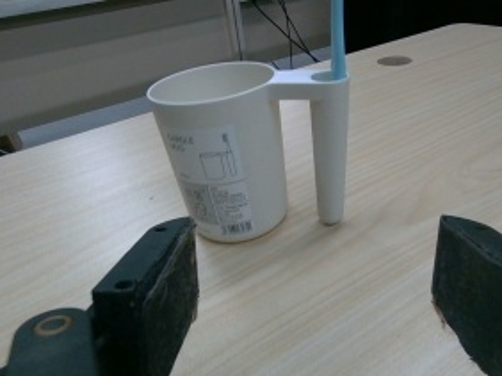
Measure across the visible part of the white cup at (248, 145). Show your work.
Real size ≈ 11.1 cm
Endpoints: (248, 63), (248, 239)
Size in the image = 239 − 63 = 176 px
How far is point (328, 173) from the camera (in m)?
0.222
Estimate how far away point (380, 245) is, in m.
0.235
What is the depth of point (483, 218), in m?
0.246
